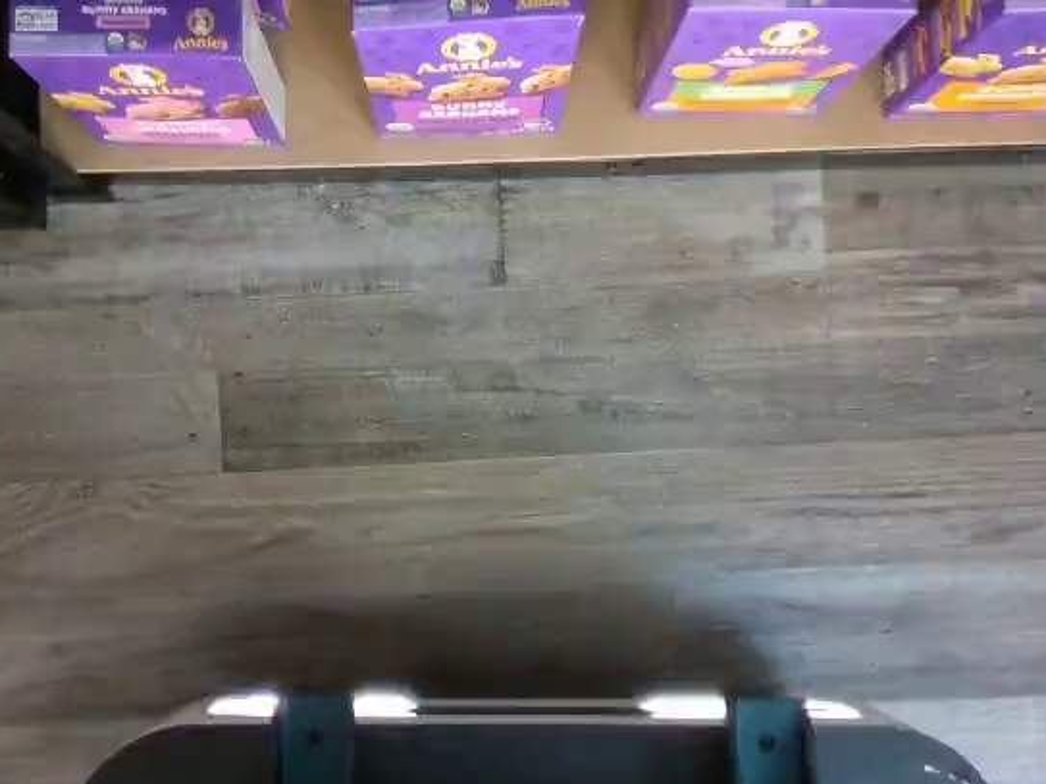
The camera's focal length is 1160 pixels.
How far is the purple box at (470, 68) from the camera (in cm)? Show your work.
Actual size ≈ 13.6 cm
Edges: (363, 68), (571, 68)
Apparent size = 571 − 363 = 208 px
Depth = focal length × actual size ÷ apparent size = 1160 × 13.6 ÷ 208 = 75.8 cm
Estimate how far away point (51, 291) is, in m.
0.960
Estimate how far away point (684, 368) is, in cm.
95.6
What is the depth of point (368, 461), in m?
0.953
